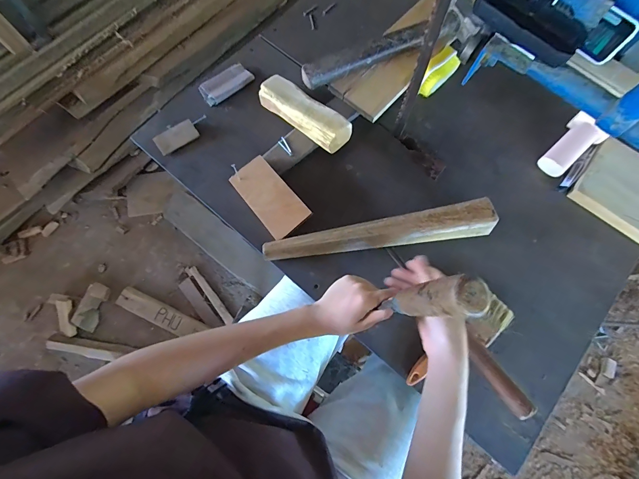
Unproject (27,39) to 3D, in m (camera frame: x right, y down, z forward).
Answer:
(-0.911, -0.623, 1.000)

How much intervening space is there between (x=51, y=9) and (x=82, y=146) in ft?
1.390

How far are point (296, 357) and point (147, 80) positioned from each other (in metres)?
1.228

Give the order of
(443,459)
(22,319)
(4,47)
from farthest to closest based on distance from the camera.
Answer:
(22,319) → (4,47) → (443,459)

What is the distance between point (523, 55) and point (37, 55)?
4.492ft

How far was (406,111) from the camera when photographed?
51.8cm

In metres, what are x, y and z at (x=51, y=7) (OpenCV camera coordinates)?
(-0.844, -0.733, 1.012)

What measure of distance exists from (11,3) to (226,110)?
955 millimetres

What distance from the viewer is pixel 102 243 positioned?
123.5 cm

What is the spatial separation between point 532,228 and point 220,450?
56.8 cm

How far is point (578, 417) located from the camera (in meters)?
1.204

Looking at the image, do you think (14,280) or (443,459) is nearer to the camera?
(443,459)

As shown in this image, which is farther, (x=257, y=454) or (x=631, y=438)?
(x=631, y=438)

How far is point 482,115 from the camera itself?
59.0 centimetres

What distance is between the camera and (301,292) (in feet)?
1.674

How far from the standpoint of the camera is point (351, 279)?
0.435 metres

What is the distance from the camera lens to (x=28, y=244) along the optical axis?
4.009 feet

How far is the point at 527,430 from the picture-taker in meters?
0.458

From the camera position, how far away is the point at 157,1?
1153 millimetres

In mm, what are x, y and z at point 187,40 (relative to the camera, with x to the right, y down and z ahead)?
(-508, -766, 1235)

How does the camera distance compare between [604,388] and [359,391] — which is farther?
[604,388]

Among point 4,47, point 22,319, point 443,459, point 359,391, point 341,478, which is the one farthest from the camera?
point 22,319

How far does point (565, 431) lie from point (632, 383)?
0.363 meters
